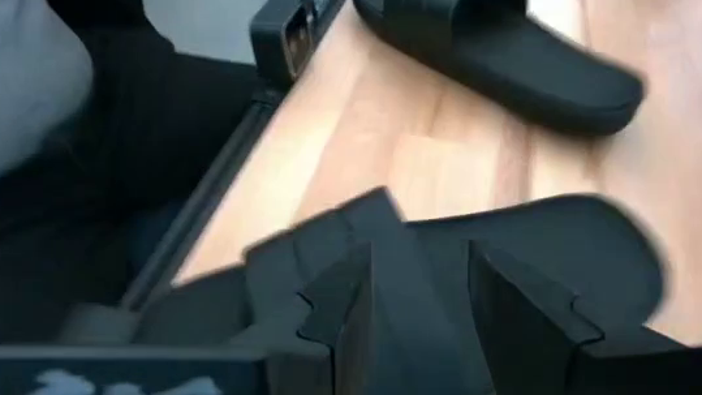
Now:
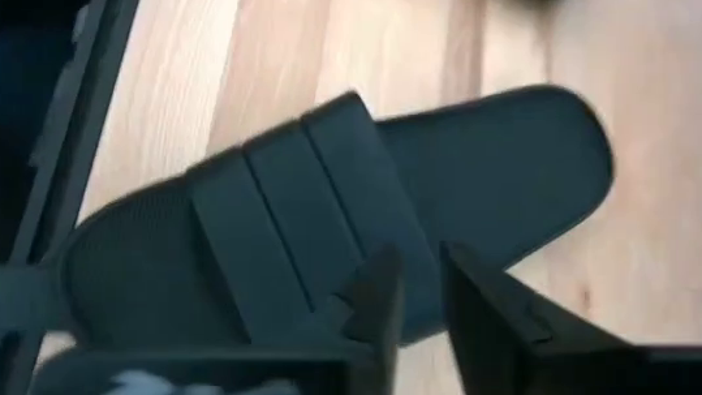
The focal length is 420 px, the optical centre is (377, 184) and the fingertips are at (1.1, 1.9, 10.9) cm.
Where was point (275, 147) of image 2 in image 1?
[315, 230]
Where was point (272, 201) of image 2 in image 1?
[308, 273]
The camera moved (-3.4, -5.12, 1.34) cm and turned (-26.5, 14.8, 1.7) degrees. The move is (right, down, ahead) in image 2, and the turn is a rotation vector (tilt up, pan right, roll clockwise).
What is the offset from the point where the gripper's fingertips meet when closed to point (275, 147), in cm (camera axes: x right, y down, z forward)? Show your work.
Match in image 1: (315, 230)
Lens distortion: small
Without the rotation = (315, 230) rotated by (26.5, -14.8, -1.7) degrees = (186, 27)
Disparity in y = 27 - 147 = -120 px
Pixels from centre = 27 - 184 = -157 px
Depth = (focal length × move down - pixels from centre × move ahead) / disparity = (420 × (-5.12) - (-157) × 1.34) / (-120) = (-2150.4 - (-210.38)) / (-120) = -1940.02 / (-120) = 16.2 cm
Right of the camera = (x - centre x) × depth / focal length = (275 - 377) × 16.2 / 420 = -3.9 cm
Down from the camera = (y - centre y) × depth / focal length = (147 - 184) × 16.2 / 420 = -1.4 cm
From the fingertips = (right, down, depth) - fingertips = (-3.9, -1.4, 16.2) - (1.1, 1.9, 10.9) = (-5.0, -3.3, 5.3) cm
Would closing now pinch that exact spot? no
